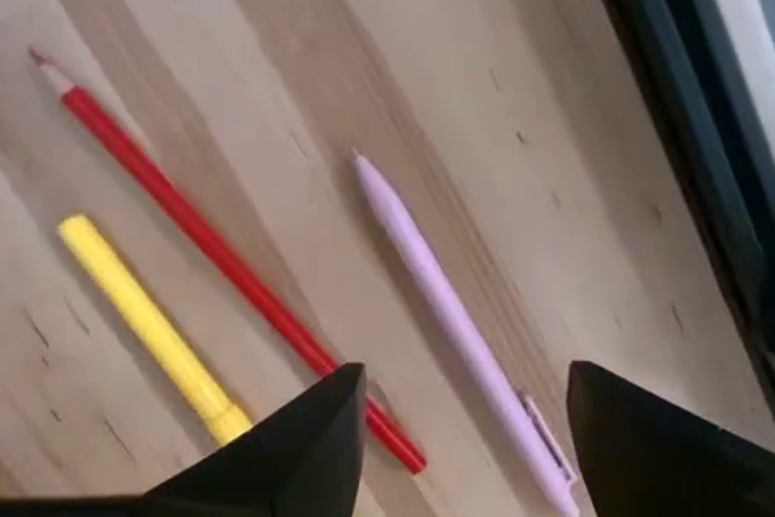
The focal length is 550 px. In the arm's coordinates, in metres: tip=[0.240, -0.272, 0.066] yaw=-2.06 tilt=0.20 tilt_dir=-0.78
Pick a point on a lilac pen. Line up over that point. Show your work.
Lilac pen: pixel (463, 333)
Going straight down, the gripper lands at: (441, 310)
Offset right in the picture ~ 0.007 m
Offset up in the picture ~ -0.007 m
Picture right, in the arm's axes = (cos(yaw), sin(yaw)) = (cos(-2.06), sin(-2.06)) = (-0.470, -0.883)
Picture up, in the arm's axes = (-sin(yaw), cos(yaw)) = (0.883, -0.470)
Move = offset right * picture right + offset up * picture up = 0.007 * (-0.470, -0.883) + (-0.007) * (0.883, -0.470) = (-0.009, -0.003) m
New position = tip + move = (0.240, -0.272) + (-0.009, -0.003) = (0.231, -0.275) m
Distance to move = sqrt((-0.009)**2 + (-0.003)**2) = 0.009 m
Lined up to begin with (within 0.02 m)? 0.009 < 0.02, so yes
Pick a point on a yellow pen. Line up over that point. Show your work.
Yellow pen: pixel (153, 333)
Going straight down, the gripper lands at: (441, 310)
Offset right in the picture ~ -0.091 m
Offset up in the picture ~ -0.005 m
Picture right, in the arm's axes = (cos(yaw), sin(yaw)) = (cos(-2.06), sin(-2.06)) = (-0.470, -0.883)
Picture up, in the arm's axes = (-sin(yaw), cos(yaw)) = (0.883, -0.470)
Move = offset right * picture right + offset up * picture up = -0.091 * (-0.470, -0.883) + (-0.005) * (0.883, -0.470) = (0.038, 0.083) m
New position = tip + move = (0.240, -0.272) + (0.038, 0.083) = (0.278, -0.189) m
Distance to move = sqrt(0.038**2 + 0.083**2) = 0.091 m
Lined up to begin with (within 0.02 m)? 0.091 >= 0.02, so no
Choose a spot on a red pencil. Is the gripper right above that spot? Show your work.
Red pencil: pixel (218, 257)
Going straight down, the gripper lands at: (441, 310)
Offset right in the picture ~ -0.071 m
Offset up in the picture ~ 0.018 m
Picture right, in the arm's axes = (cos(yaw), sin(yaw)) = (cos(-2.06), sin(-2.06)) = (-0.470, -0.883)
Picture up, in the arm's axes = (-sin(yaw), cos(yaw)) = (0.883, -0.470)
Move = offset right * picture right + offset up * picture up = -0.071 * (-0.470, -0.883) + 0.018 * (0.883, -0.470) = (0.049, 0.054) m
New position = tip + move = (0.240, -0.272) + (0.049, 0.054) = (0.289, -0.218) m
Distance to move = sqrt(0.049**2 + 0.054**2) = 0.073 m
Lined up (within 0.02 m)? 0.073 >= 0.02, so no
